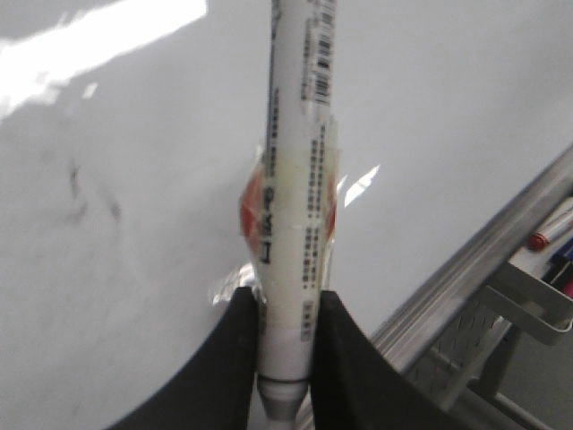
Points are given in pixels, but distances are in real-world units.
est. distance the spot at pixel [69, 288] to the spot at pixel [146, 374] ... 0.036 metres
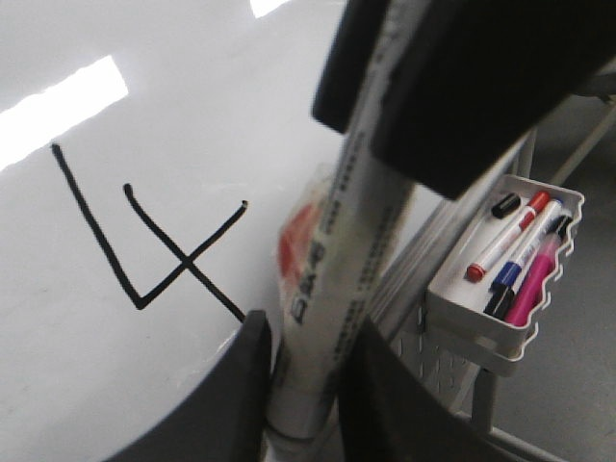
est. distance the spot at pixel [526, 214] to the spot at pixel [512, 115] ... 0.477 metres
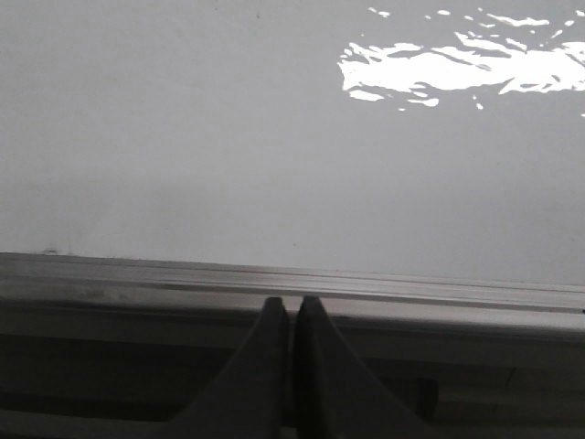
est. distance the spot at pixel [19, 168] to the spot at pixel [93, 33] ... 0.070 metres
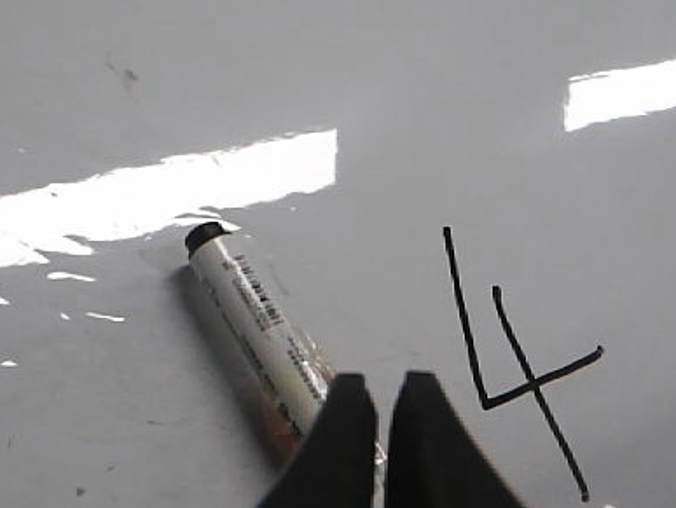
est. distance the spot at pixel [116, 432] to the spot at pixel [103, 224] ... 0.066 metres
